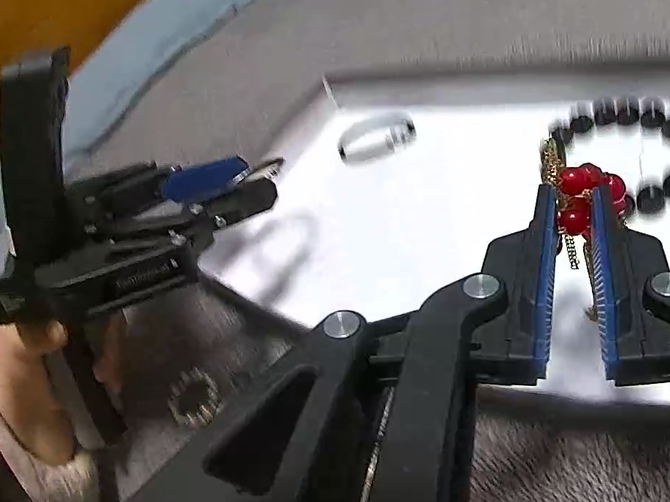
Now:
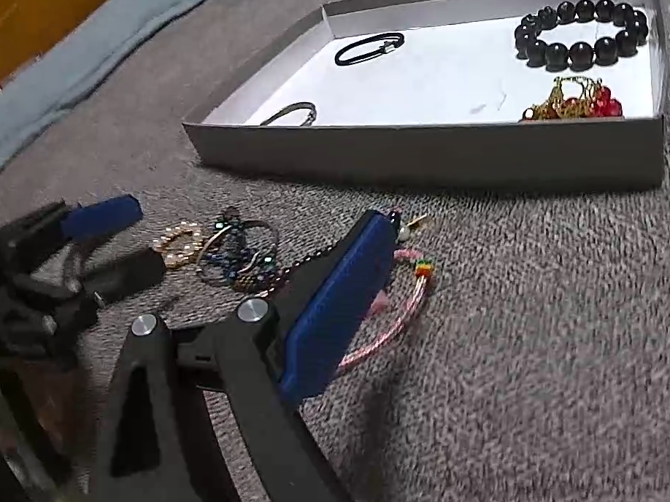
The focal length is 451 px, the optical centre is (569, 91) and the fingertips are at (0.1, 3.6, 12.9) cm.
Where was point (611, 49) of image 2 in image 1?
[657, 198]
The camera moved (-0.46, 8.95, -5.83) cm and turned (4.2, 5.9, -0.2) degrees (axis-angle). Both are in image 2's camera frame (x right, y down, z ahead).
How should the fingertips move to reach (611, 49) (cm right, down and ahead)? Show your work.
In image 1: (657, 198)
Lens distortion: small
Without the rotation = (657, 198) rotated by (-4.2, -5.9, 0.2) degrees = (610, 232)
Shift in y = 232 - 49 = 183 px
Pixels from centre = 232 - 91 = 141 px
Depth = (focal length * move down - pixels from centre * move ahead) / shift = (451 * 8.95 - 141 * (-5.83)) / 183 = (4036.45 - (-822.03)) / 183 = 4858.48 / 183 = 26.5 cm
Right of the camera = (x - centre x) * depth / focal length = (611 - 569) * 26.5 / 451 = 2.5 cm
Down from the camera = (y - centre y) * depth / focal length = (49 - 91) * 26.5 / 451 = -2.5 cm
From the fingertips = (right, down, depth) - fingertips = (2.5, -2.5, 26.5) - (0.1, 3.6, 12.9) = (2.4, -6.1, 13.6) cm
Between the fingers? no
